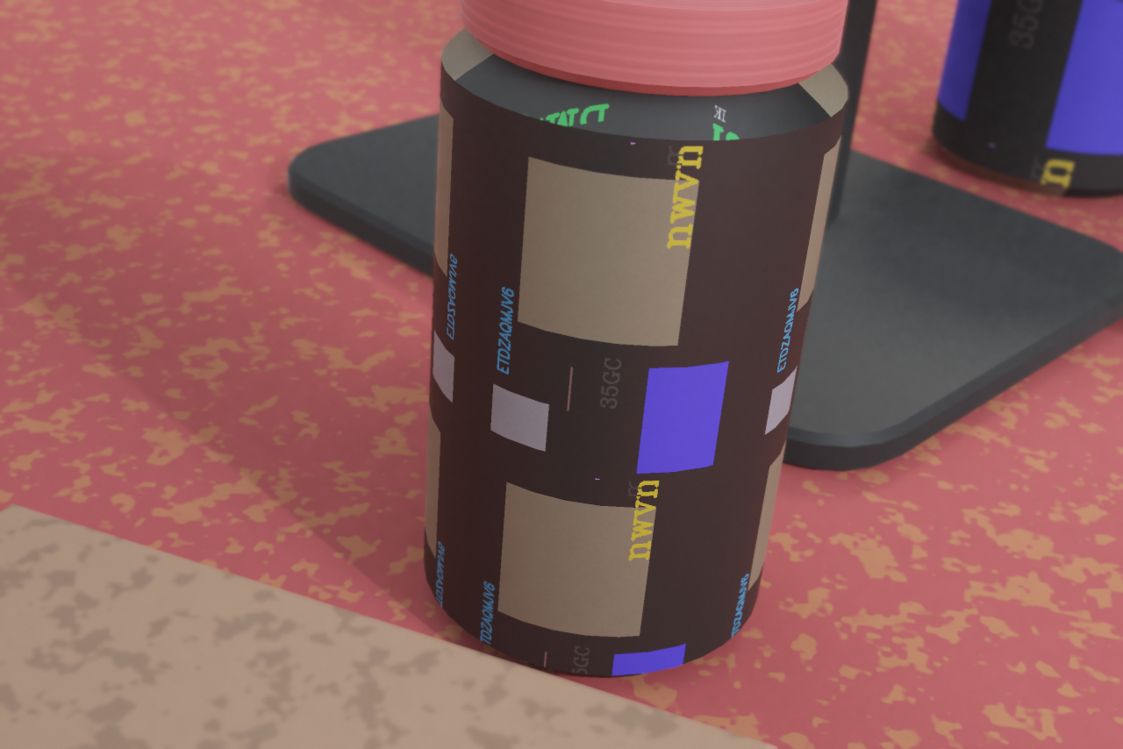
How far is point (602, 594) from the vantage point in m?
0.245

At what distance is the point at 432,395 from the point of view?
0.254 metres

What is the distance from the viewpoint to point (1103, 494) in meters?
0.329

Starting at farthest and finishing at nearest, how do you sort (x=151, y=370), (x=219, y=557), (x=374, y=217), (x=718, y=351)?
(x=374, y=217) → (x=151, y=370) → (x=219, y=557) → (x=718, y=351)

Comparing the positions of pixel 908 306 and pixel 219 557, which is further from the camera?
pixel 908 306

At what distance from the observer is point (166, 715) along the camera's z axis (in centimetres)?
12.9

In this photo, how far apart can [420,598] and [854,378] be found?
0.127 meters

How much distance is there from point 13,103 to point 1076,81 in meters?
0.355

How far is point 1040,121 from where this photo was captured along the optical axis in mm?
475

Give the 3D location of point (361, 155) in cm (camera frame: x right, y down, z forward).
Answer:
(-6.2, -6.8, 44.8)

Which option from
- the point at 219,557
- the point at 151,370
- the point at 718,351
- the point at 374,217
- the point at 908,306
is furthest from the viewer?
the point at 374,217

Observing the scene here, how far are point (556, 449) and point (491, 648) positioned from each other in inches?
2.10

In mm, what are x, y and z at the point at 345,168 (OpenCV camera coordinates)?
(-66, -63, 438)

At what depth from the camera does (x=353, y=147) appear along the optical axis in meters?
0.454

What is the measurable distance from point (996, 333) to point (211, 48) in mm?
333

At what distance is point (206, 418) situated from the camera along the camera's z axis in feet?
1.077

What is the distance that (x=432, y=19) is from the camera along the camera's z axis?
2.025 ft

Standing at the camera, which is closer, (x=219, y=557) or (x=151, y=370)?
(x=219, y=557)

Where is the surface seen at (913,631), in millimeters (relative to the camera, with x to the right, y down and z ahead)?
(69, 50, 281)

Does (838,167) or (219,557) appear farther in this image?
(838,167)

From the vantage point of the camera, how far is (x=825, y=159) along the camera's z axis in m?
0.223

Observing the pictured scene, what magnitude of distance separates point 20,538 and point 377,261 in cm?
26.1

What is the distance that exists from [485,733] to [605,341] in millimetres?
99
